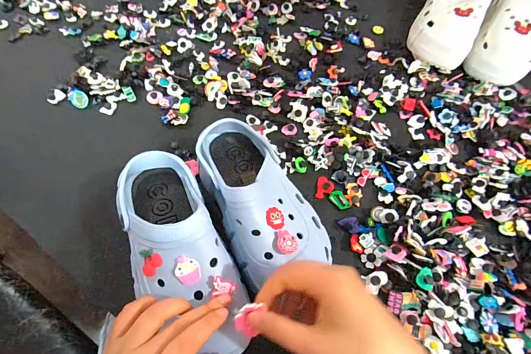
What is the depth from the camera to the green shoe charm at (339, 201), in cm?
41.1
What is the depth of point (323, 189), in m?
0.42
